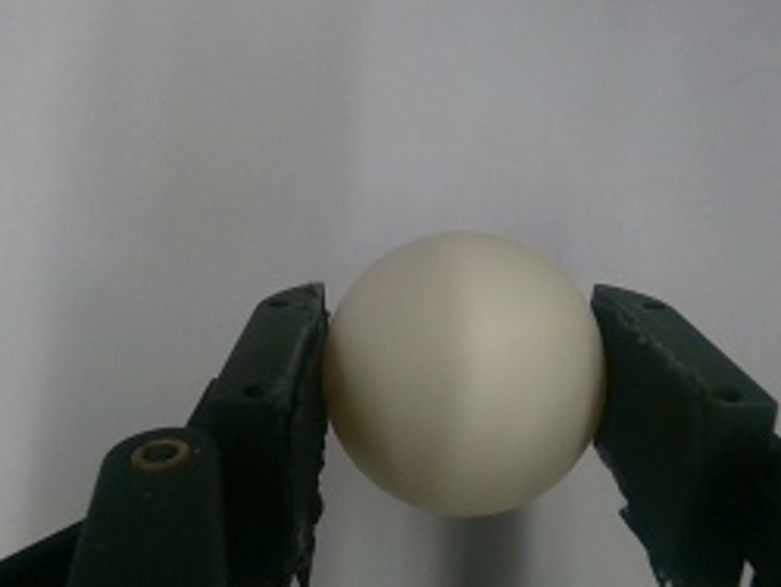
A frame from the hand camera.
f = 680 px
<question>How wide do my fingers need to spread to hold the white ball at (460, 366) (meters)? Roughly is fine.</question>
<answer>About 0.03 meters.</answer>
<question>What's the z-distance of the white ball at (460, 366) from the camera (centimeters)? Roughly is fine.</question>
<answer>It's about 7 centimeters away.</answer>
